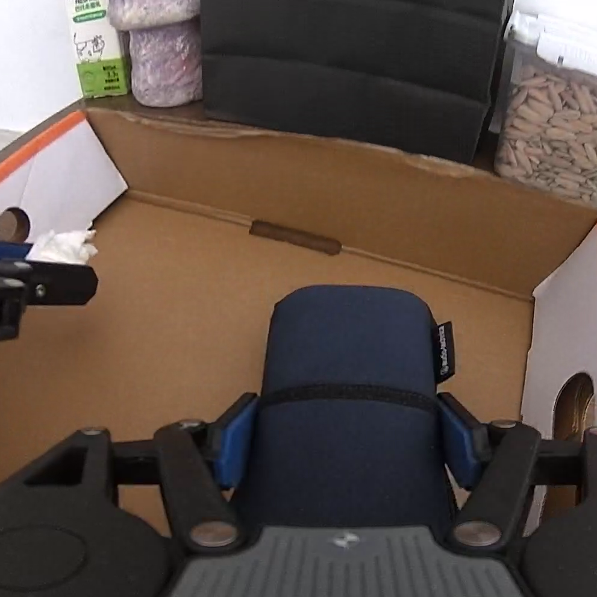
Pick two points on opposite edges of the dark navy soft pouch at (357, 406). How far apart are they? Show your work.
True size ≈ 5.5 cm
Edges: (256, 404), (437, 408)
Size in the image = √((437 − 256)² + (408 − 404)²) = 181 px
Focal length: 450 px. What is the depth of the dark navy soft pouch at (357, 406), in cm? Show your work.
Distance = focal length × true size / size in the image = 450 × 5.5 / 181 = 13.7 cm
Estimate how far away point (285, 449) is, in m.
0.12
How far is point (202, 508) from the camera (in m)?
0.06
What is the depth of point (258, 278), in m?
0.25
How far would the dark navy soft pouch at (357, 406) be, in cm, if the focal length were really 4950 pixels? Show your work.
Distance = focal length × true size / size in the image = 4950 × 5.5 / 181 = 150.4 cm
